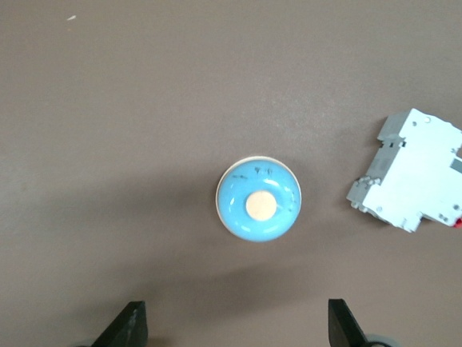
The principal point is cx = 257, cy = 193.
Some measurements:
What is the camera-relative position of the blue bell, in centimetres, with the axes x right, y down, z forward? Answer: [0.1, 0.5, 20.0]
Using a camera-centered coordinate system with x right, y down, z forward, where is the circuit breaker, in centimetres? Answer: [10.8, -0.8, 21.0]
